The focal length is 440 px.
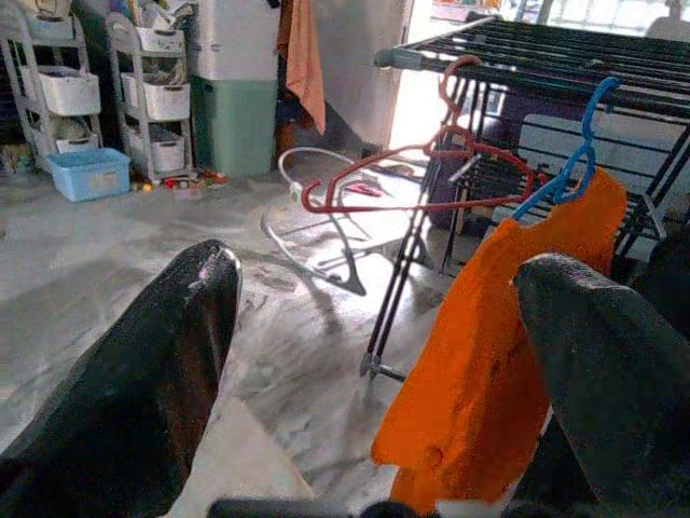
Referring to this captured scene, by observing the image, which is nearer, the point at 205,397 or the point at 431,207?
the point at 205,397

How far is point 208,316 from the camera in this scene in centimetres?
7.8

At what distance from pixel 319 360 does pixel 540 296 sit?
1117 millimetres

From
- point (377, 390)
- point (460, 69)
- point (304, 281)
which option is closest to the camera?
point (460, 69)

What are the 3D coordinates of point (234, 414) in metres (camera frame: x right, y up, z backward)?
(-0.254, -0.363, -0.990)

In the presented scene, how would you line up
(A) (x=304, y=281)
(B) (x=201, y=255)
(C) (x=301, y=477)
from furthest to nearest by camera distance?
(A) (x=304, y=281) → (C) (x=301, y=477) → (B) (x=201, y=255)

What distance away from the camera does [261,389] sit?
41.83 inches

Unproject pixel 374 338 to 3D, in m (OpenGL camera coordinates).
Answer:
(0.072, -0.210, -1.104)

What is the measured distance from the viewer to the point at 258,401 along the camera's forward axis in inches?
40.57

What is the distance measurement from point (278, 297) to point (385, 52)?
950mm

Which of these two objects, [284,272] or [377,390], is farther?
[284,272]

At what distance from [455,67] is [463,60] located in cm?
1.5

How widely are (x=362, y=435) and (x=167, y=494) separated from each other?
99.6 cm

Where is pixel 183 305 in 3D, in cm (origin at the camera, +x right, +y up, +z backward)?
(-2.6, -0.8, -7.0)

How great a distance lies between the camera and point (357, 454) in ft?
3.121

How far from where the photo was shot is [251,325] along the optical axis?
49.24 inches

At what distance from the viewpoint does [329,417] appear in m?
1.021

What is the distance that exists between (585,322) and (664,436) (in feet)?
0.066

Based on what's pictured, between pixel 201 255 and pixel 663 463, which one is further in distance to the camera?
pixel 201 255

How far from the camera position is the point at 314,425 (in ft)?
3.267

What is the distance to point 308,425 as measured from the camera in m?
0.994

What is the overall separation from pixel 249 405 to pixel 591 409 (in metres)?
1.032

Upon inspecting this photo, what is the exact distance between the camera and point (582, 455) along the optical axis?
79mm
